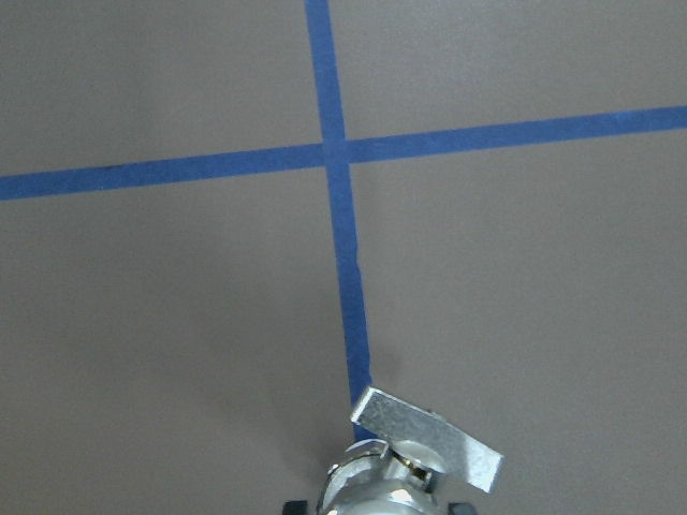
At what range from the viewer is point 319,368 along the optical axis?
0.212 m

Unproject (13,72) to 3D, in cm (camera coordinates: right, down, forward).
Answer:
(-13.8, -7.9, 20.7)

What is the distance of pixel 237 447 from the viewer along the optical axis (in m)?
0.211

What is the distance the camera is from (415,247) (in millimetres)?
212

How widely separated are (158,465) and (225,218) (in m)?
0.108

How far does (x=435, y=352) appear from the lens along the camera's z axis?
213 mm

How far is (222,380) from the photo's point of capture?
0.211 meters

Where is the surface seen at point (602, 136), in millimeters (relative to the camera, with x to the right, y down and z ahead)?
(112, -53, 215)

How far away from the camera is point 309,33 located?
21.1 centimetres

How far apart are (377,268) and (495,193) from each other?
6.0cm

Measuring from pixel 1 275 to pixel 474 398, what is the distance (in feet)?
0.677

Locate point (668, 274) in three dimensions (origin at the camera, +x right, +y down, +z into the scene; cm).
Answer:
(14.1, 0.6, 21.6)

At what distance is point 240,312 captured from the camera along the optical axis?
0.211 meters

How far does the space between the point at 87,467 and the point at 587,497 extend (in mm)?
214

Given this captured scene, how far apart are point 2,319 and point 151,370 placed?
0.216 feet

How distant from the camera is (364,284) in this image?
0.695ft

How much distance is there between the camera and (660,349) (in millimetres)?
216

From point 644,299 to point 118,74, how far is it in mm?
244
